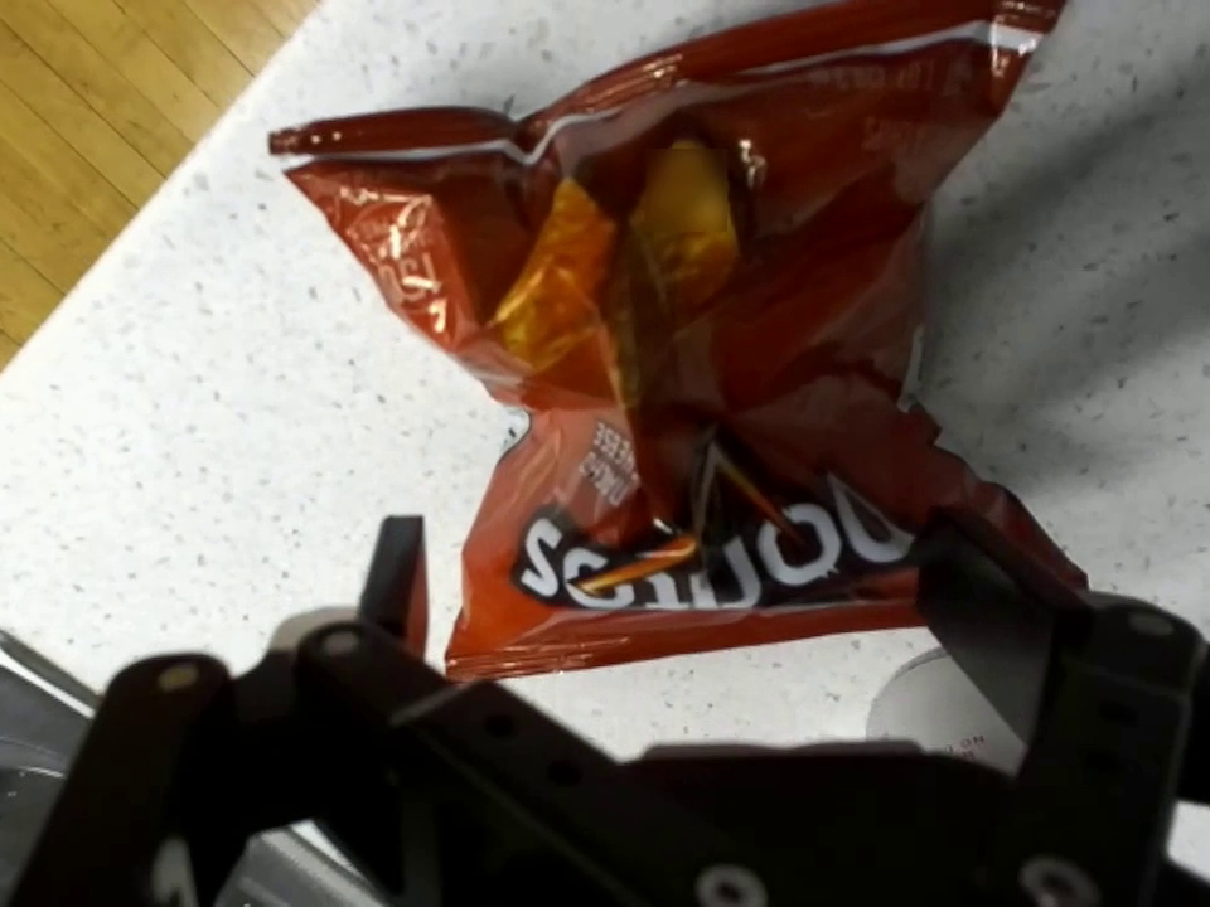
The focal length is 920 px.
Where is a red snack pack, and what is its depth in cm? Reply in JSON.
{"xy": [640, 247], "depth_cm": 14.9}
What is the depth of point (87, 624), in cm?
27.5
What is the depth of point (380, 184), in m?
0.153
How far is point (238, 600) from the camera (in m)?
0.263
